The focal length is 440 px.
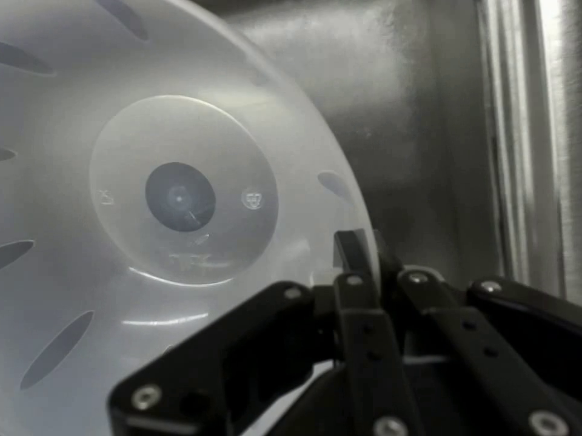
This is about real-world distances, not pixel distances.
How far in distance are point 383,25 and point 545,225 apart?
18.7 cm

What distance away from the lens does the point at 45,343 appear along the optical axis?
0.687ft

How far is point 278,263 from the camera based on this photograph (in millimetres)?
222

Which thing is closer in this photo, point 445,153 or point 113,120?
point 113,120

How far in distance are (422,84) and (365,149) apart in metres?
0.065

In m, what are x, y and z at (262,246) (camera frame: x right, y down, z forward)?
(-0.015, 0.015, 0.232)

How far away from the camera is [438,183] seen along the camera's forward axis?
36.0cm

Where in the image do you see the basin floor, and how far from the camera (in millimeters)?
(409, 133), 352 millimeters

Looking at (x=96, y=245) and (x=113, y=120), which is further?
(x=96, y=245)

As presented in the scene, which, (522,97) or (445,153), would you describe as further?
(445,153)

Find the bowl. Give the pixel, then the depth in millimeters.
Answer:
[179, 242], 237 millimeters

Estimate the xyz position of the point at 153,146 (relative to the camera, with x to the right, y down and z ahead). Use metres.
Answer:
(-0.068, -0.035, 0.216)

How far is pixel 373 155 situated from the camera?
14.23 inches

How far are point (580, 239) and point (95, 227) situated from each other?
0.253 m

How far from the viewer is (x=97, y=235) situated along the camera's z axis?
0.766 ft

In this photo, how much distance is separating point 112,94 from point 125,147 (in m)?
0.028

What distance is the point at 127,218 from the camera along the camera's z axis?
9.17 inches

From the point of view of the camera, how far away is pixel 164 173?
222 millimetres

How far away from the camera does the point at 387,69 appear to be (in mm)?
340
